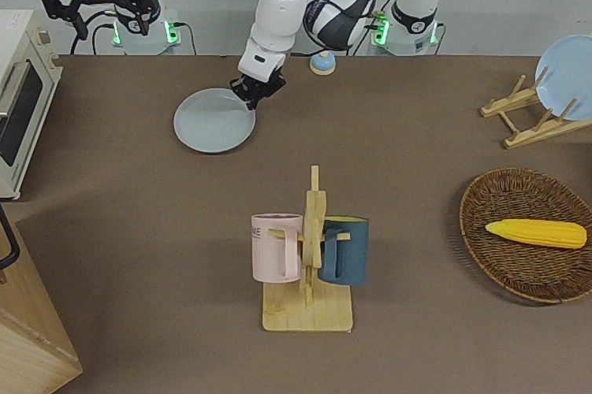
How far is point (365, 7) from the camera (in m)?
0.91
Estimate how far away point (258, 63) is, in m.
0.93
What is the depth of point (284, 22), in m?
0.87
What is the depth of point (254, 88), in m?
1.04
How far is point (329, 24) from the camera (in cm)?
90.2
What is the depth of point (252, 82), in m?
1.04
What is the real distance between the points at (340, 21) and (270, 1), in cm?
13.8
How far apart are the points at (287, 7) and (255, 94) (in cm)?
26.6
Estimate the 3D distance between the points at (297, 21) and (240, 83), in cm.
21.4
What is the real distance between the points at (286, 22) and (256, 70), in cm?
11.1
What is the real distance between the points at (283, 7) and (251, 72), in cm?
14.3
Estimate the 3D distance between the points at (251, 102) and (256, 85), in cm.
7.1
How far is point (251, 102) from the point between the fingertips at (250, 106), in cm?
3.5
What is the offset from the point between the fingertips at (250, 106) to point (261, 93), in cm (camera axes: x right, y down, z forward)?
2.9, -2.5, -6.0
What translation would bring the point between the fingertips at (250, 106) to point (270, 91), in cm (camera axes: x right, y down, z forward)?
4.9, -3.1, -4.2
